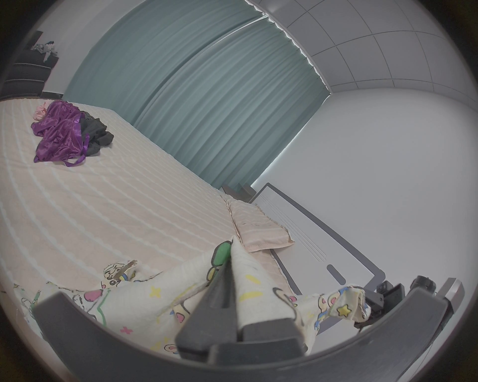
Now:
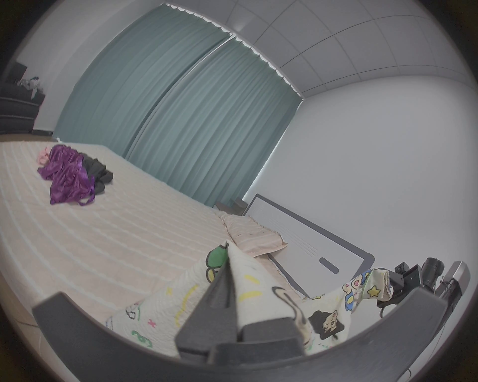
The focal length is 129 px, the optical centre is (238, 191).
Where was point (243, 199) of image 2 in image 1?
[252, 186]
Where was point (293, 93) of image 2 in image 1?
[322, 85]
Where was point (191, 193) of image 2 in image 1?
[199, 171]
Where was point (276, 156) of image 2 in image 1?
[294, 147]
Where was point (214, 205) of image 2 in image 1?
[221, 188]
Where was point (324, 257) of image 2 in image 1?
[332, 264]
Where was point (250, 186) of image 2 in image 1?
[261, 173]
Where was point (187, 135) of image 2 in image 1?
[202, 109]
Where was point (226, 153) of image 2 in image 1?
[242, 134]
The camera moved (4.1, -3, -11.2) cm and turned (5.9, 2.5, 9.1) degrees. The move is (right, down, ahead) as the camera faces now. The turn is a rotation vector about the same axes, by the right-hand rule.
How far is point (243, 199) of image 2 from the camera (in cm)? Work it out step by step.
In image 1: (252, 186)
Lens distortion: small
Without the rotation = (252, 186) rotated by (-5.9, -2.5, -9.1) degrees = (246, 198)
Disparity in x = 246 - 243 = 3 px, too small to triangulate
Depth ≈ 203.9 cm
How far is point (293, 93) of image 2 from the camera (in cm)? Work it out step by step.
In image 1: (322, 85)
Lens distortion: too large to triangulate
Depth ≈ 191.7 cm
